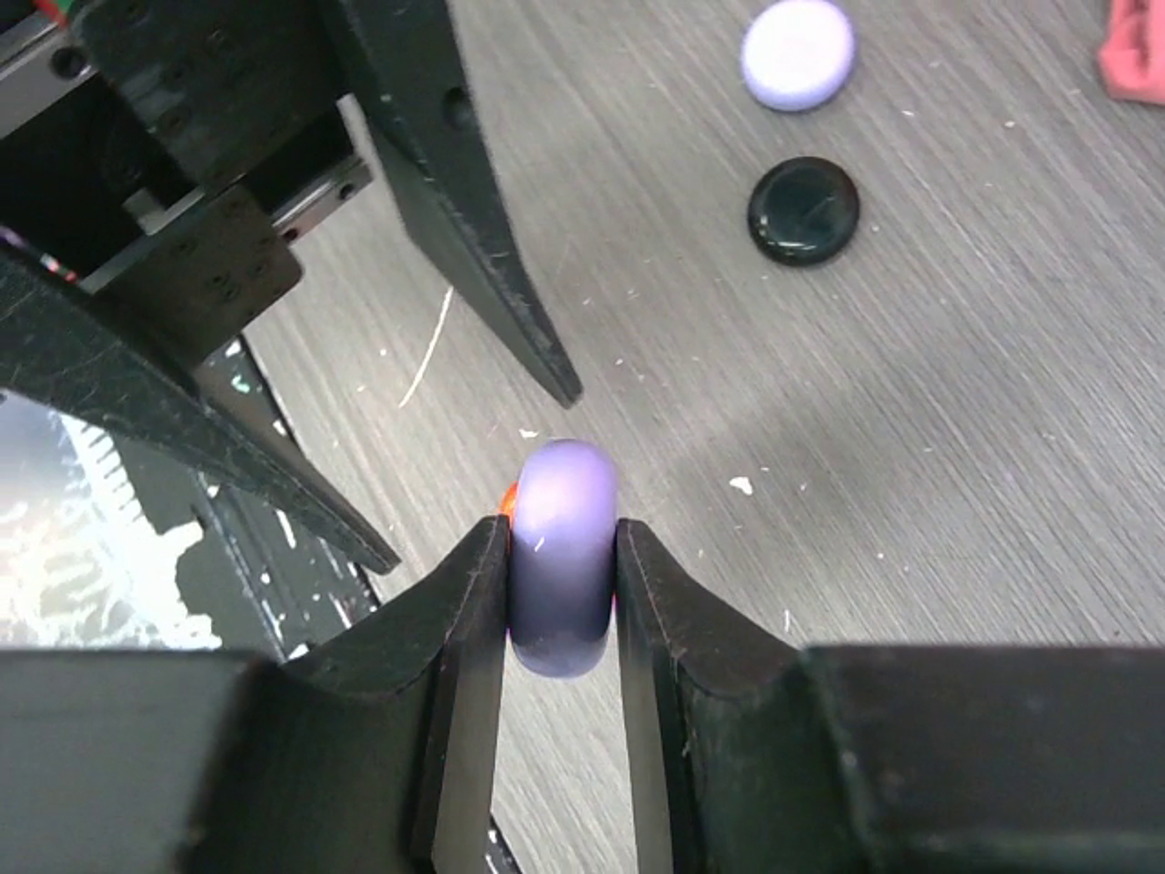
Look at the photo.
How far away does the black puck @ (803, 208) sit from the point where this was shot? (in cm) Looks like 31 centimetres.
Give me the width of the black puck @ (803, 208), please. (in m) My estimate is 0.05 metres.
